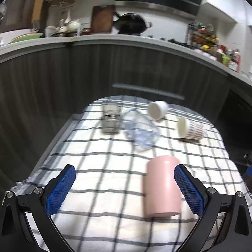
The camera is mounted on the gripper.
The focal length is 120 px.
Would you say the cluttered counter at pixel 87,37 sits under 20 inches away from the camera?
no
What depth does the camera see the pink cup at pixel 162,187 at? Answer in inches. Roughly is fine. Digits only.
7
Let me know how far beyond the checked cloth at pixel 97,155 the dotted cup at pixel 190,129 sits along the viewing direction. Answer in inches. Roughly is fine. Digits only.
2
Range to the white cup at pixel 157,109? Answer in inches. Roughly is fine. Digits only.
16
